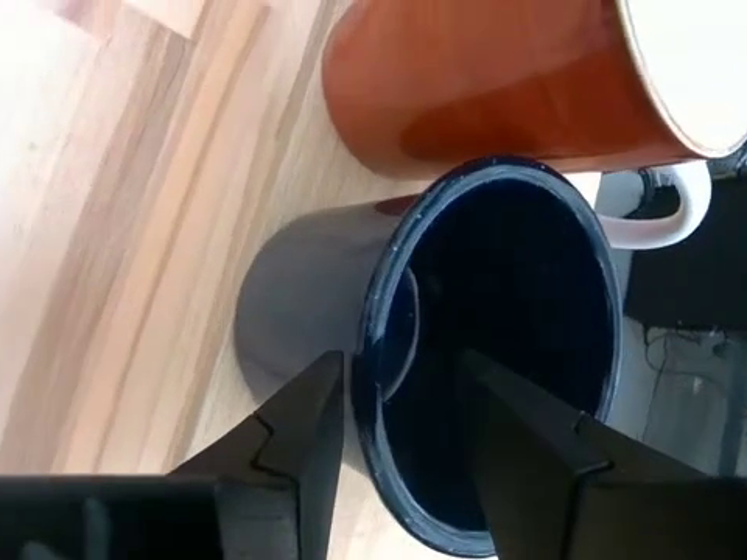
Does sliding the orange-brown mug across to the white handle bring it closer to the camera or take it farther from the camera? -> farther
Along the horizontal axis, does the white handle sit right of the gripper? Return a boolean. -> true
Up or down in the image: which way must the orange-brown mug move to reach the white handle? -> down
Which way do we move the orange-brown mug to line it up with the gripper, right or left in the photo? -> left
